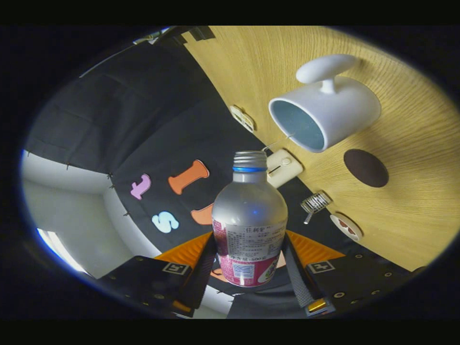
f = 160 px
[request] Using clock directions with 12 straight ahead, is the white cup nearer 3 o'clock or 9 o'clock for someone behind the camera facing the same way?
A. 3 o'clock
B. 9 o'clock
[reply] A
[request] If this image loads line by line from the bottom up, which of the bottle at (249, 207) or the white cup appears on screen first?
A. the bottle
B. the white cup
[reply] A
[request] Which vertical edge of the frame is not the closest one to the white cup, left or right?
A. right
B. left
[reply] B
